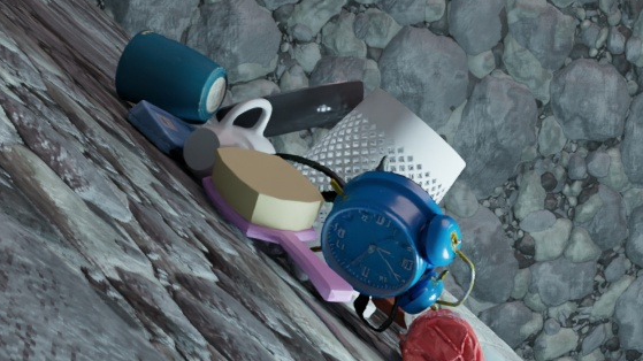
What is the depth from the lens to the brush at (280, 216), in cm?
95.8
